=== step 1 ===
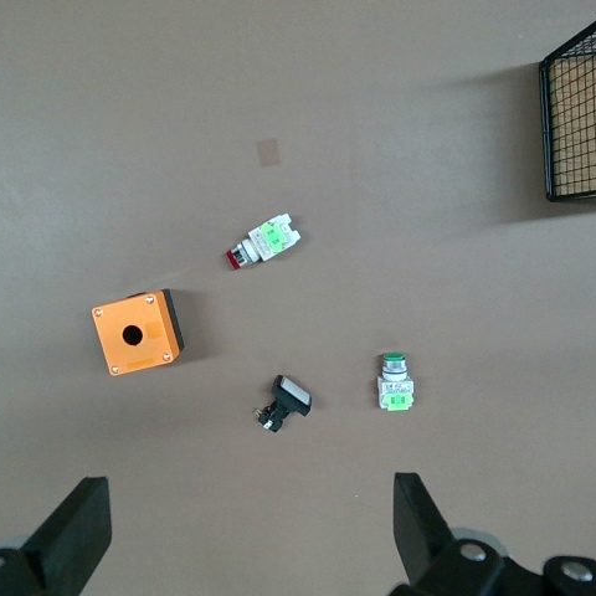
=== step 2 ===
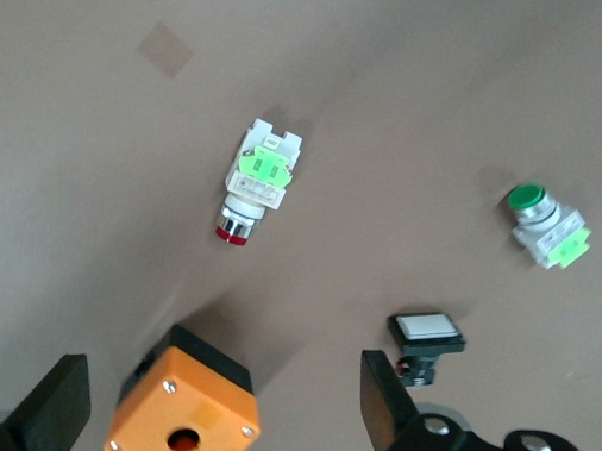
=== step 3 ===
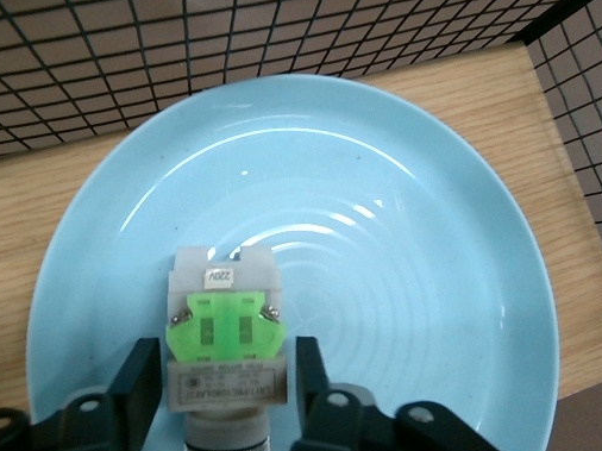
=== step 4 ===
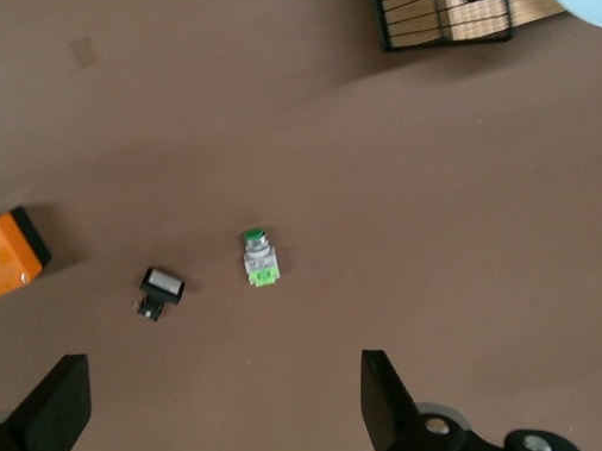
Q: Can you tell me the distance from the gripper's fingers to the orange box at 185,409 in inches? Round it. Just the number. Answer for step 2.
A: 6
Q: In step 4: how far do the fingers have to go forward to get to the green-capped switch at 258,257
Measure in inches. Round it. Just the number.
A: 15
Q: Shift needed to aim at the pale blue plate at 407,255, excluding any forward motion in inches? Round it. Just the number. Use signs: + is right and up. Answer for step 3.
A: (+3, +1)
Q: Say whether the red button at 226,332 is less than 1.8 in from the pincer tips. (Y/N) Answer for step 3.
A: Y
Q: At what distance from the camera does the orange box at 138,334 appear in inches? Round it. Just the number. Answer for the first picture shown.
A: 20
